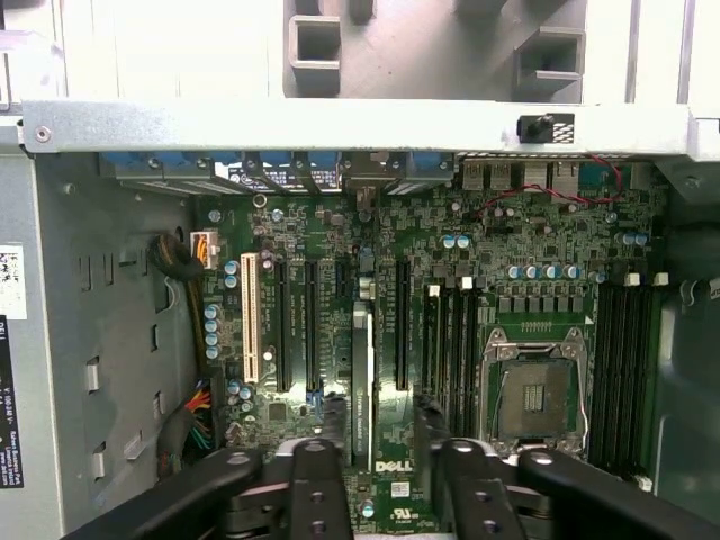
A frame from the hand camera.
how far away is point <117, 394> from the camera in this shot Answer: 20.4 cm
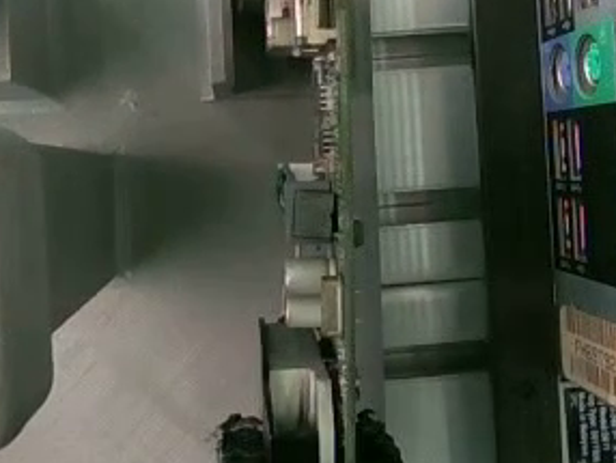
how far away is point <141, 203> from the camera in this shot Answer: 21.0 cm
